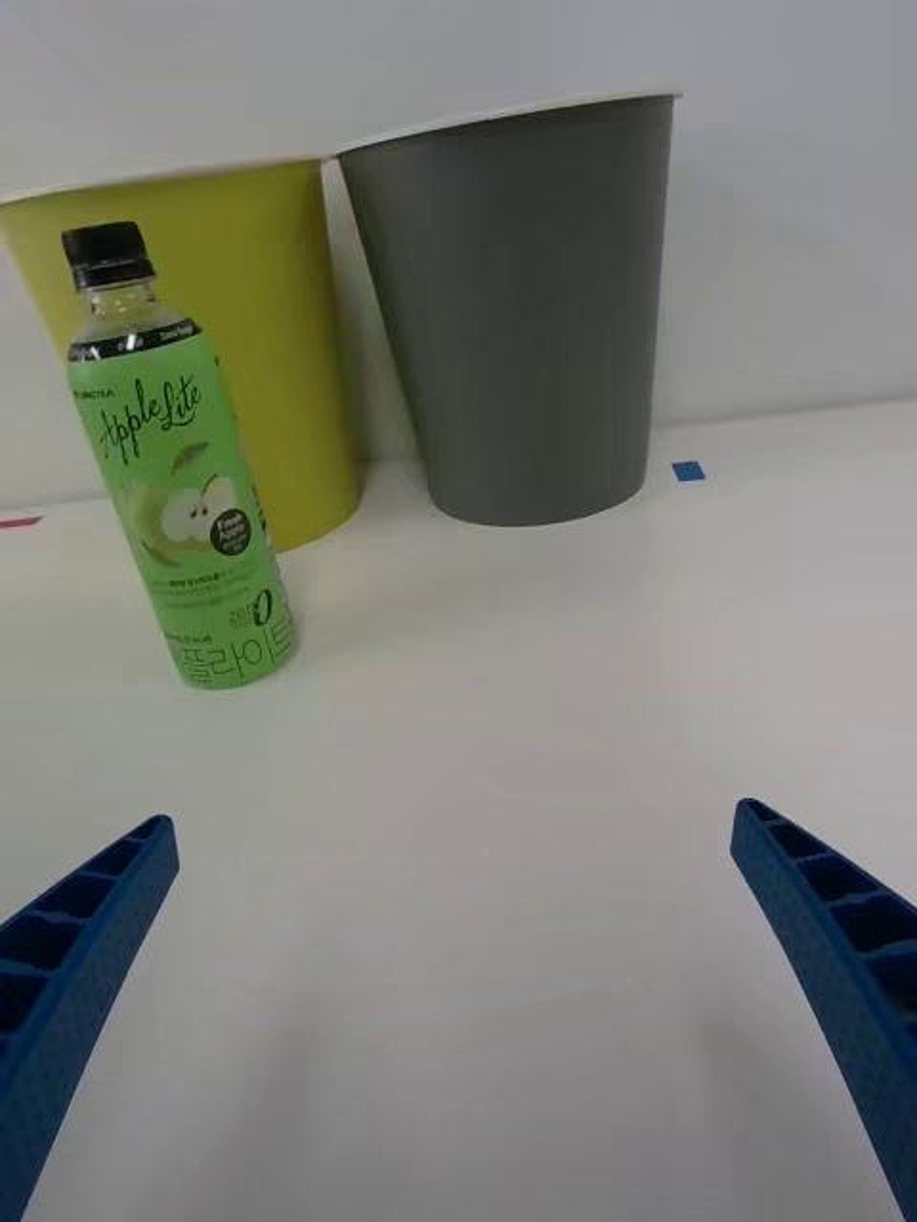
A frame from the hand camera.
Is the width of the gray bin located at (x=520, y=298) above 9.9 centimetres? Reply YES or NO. YES
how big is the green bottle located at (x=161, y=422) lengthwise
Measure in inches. around 8.1 inches
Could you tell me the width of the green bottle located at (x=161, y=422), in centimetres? The green bottle located at (x=161, y=422): about 6.0 centimetres.
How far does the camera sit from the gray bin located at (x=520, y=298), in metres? 0.411 metres, roughly.
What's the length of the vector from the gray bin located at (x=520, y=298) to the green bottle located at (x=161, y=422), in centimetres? 21.1 centimetres or so.
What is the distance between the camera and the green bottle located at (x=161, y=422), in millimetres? The green bottle located at (x=161, y=422) sits about 307 millimetres away.
